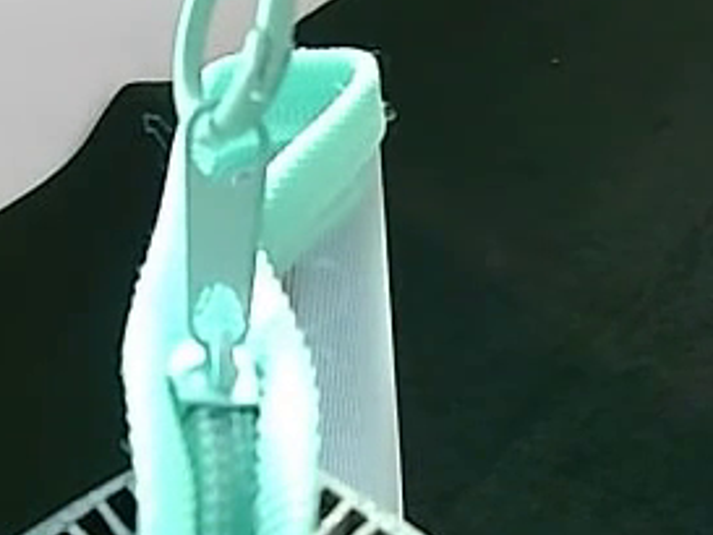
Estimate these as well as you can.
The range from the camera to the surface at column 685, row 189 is 471 millimeters.
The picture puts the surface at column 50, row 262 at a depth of 534 millimeters.
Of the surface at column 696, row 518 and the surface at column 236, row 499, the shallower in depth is the surface at column 236, row 499.
